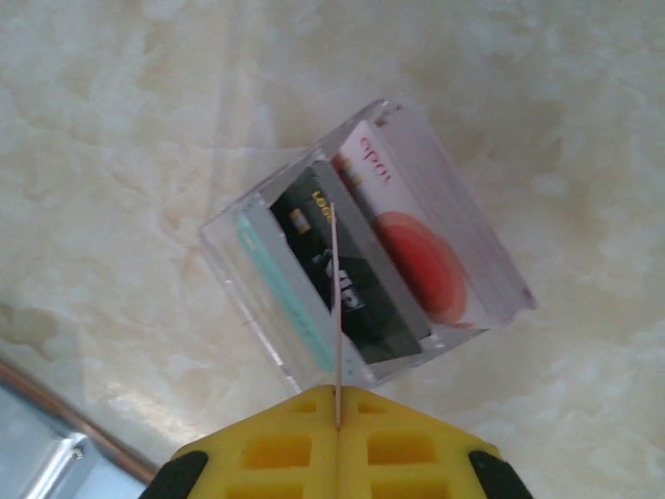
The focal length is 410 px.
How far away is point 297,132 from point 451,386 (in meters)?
0.165

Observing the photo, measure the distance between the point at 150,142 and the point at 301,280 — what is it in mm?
133

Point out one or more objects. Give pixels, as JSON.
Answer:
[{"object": "thin card", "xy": [336, 312]}]

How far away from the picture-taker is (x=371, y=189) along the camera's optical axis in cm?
16.4

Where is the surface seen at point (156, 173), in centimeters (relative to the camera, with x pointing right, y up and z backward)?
(-10.1, 4.6, -23.3)

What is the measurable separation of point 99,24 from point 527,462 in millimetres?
347

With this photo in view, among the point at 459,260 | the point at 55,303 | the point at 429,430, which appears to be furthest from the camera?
the point at 55,303

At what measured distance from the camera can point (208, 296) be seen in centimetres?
23.3

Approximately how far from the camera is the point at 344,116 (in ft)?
0.743

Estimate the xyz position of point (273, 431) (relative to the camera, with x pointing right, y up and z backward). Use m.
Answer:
(-0.010, -0.031, -0.070)

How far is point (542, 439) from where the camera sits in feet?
0.735

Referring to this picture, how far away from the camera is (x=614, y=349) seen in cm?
22.1

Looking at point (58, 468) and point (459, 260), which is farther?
point (58, 468)

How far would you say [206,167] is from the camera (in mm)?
232

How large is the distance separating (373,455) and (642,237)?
0.223m

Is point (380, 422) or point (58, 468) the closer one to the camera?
point (380, 422)

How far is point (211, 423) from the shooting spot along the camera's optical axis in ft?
0.770

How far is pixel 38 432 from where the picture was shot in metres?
0.229
